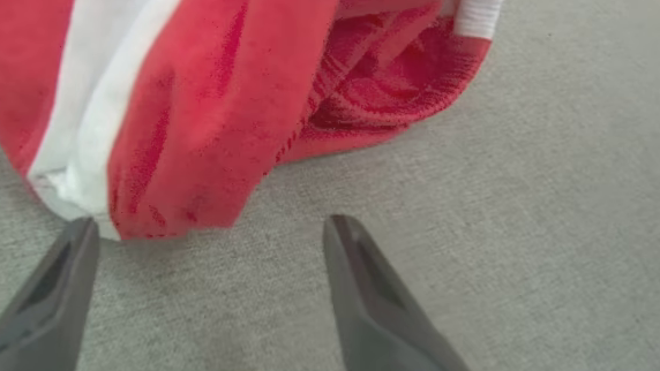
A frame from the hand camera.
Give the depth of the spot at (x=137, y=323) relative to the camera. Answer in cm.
13 centimetres
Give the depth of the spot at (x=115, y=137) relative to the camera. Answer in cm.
11 centimetres
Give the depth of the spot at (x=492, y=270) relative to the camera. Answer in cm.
19 centimetres
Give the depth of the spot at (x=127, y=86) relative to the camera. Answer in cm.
11 centimetres
